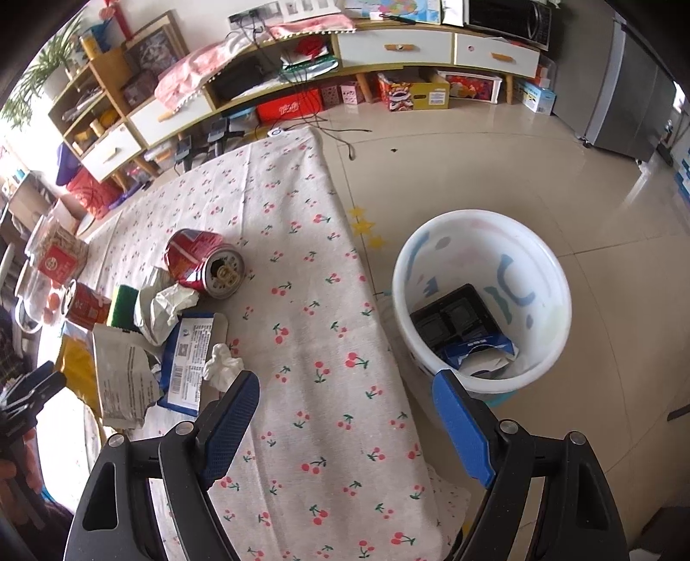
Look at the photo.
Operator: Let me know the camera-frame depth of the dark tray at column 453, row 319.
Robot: 37.9 centimeters
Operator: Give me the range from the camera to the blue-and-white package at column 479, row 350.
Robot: 31.0 centimeters
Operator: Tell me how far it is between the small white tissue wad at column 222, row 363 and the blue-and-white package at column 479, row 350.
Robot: 29.5 centimeters
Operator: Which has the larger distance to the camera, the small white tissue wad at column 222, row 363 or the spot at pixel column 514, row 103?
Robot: The spot at pixel column 514, row 103
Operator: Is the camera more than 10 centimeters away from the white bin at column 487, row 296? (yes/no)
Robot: Yes
